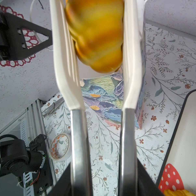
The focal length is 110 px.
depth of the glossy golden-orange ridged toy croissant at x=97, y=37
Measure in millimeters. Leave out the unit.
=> 83
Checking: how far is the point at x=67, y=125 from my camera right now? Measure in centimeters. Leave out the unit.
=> 47.3
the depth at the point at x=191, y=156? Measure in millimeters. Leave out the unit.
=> 263
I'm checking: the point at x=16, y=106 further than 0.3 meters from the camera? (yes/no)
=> yes
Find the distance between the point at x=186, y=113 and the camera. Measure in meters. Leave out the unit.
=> 0.302
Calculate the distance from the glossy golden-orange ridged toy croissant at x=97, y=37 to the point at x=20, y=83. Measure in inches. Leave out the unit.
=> 23.4
